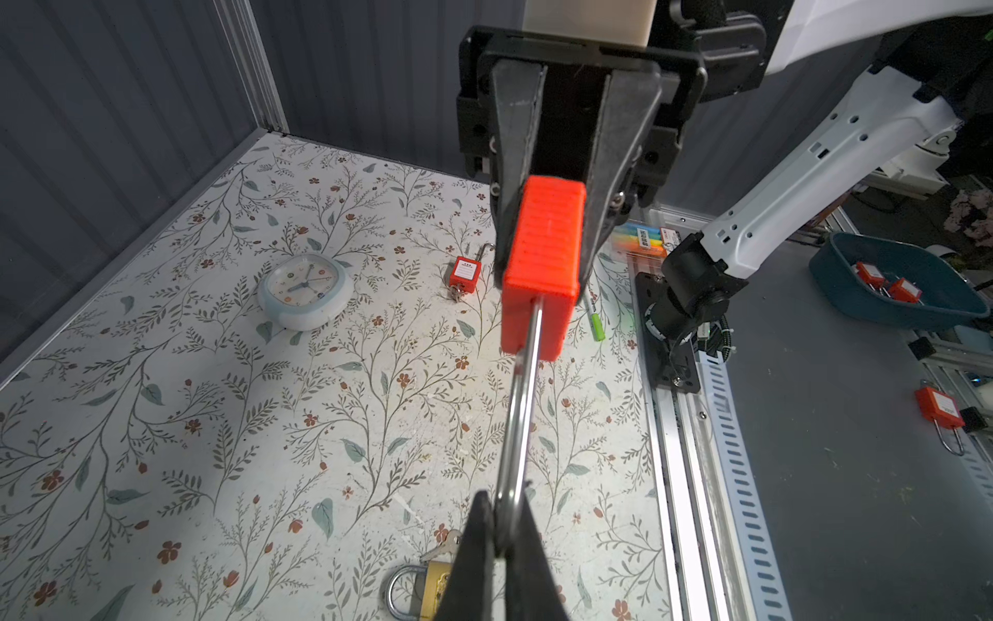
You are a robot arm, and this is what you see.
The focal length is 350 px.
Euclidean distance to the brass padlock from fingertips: 11.2 inches.
